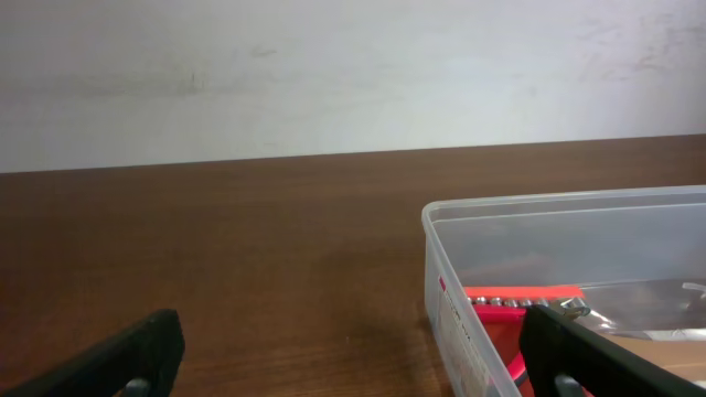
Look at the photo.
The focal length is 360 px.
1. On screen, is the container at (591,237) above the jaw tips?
yes
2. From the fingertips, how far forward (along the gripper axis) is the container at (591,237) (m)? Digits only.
0.202
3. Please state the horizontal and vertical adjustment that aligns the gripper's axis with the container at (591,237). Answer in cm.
right by 21.4, down by 10.0
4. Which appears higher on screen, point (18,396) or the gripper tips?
the gripper tips
